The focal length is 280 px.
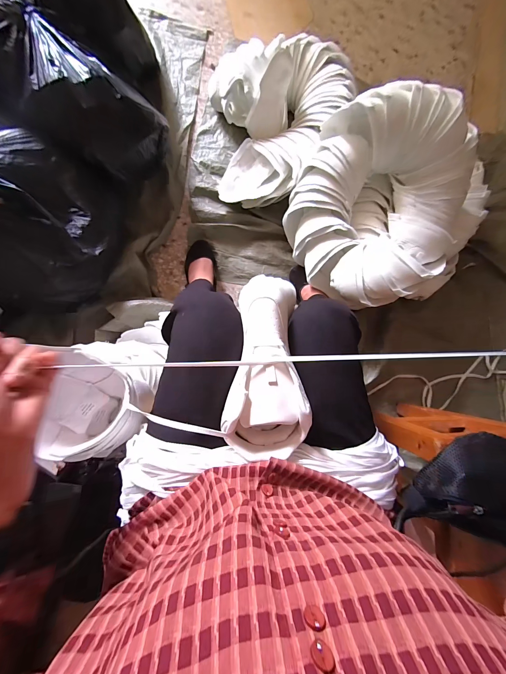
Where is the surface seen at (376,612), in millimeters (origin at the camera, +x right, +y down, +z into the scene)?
(77, 172, 171)

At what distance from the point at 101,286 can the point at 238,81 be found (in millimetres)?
683

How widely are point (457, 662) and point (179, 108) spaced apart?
127.2cm

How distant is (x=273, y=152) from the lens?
80.4 centimetres

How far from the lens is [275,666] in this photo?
14.5 centimetres

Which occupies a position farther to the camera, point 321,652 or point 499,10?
point 499,10

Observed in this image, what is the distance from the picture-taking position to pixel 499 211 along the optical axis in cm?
98.9

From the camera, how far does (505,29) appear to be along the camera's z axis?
3.642 ft

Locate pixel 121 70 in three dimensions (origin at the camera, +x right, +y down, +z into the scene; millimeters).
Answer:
(-368, -745, 770)

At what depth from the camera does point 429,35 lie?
38.89 inches

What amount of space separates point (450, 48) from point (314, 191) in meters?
0.862

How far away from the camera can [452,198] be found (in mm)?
686

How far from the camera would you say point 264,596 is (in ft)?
0.572

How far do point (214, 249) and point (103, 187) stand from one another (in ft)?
1.077

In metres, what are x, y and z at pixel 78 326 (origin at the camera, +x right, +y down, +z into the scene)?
(-0.496, -0.029, 0.781)

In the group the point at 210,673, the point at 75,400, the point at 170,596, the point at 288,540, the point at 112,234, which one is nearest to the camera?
the point at 210,673

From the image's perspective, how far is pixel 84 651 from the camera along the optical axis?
0.200 meters

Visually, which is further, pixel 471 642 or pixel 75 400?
pixel 75 400

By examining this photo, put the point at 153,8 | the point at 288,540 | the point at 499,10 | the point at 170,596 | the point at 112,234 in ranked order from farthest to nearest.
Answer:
the point at 499,10 → the point at 153,8 → the point at 112,234 → the point at 288,540 → the point at 170,596

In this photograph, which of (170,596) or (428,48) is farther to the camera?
(428,48)

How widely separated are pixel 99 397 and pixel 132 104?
66.6 centimetres

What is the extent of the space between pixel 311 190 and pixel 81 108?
569 mm

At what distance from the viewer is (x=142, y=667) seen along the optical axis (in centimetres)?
15.6
